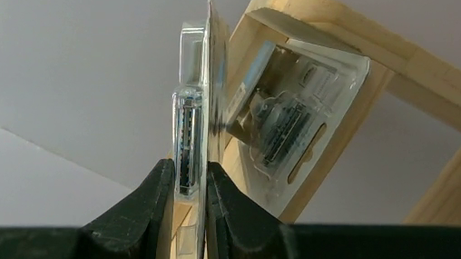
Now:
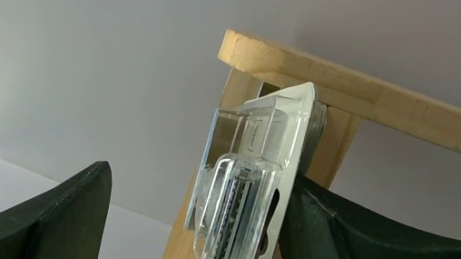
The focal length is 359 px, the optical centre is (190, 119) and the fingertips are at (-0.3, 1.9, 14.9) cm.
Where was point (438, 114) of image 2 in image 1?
[456, 76]
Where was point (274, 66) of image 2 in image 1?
[331, 18]
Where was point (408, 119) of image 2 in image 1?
[432, 77]
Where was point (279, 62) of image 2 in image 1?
[336, 14]
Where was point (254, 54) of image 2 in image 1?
[313, 5]
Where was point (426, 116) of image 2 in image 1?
[446, 77]
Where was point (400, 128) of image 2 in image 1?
[424, 85]
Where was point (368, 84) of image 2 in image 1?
[406, 43]
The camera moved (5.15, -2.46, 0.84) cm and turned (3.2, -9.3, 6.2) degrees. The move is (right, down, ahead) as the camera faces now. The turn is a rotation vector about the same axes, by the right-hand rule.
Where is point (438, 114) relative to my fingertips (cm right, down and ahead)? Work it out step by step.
In image 1: (456, 76)
Lens distortion: small
Corrected for the turn = (456, 76) rotated by (-3.2, 9.3, -6.2) degrees = (550, 55)
Shift in x = 550 - 438 = 112 px
Pixels from centre = 550 - 190 = 360 px
Depth = (focal length * move right - pixels from centre * move ahead) / shift = (359 * 5.15 - 360 * 0.84) / 112 = (1848.85 - 302.4) / 112 = 1546.45 / 112 = 13.8 cm
Right of the camera ~ 9.7 cm
Down from the camera ~ -0.2 cm
Offset = (right, down, depth) - fingertips = (9.7, -0.2, 13.8) - (-0.3, 1.9, 14.9) = (10.0, -2.1, -1.1) cm
Would the fingertips close on that exact spot? no
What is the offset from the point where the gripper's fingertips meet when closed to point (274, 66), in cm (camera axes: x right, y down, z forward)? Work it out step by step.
In image 1: (331, 18)
Lens distortion: small
Corrected for the turn = (331, 18) rotated by (-3.2, 9.3, -6.2) degrees = (389, 14)
Shift in x = 389 - 274 = 115 px
Pixels from centre = 389 - 190 = 199 px
Depth = (focal length * move right - pixels from centre * move ahead) / shift = (359 * 5.15 - 199 * 0.84) / 115 = (1848.85 - 167.16) / 115 = 1681.69 / 115 = 14.6 cm
Right of the camera = (x - centre x) * depth / focal length = (274 - 190) * 14.6 / 359 = 3.4 cm
Down from the camera = (y - centre y) * depth / focal length = (66 - 119) * 14.6 / 359 = -2.2 cm
Offset = (right, down, depth) - fingertips = (3.4, -2.2, 14.6) - (-0.3, 1.9, 14.9) = (3.7, -4.1, -0.3) cm
Would the fingertips close on that exact spot? no
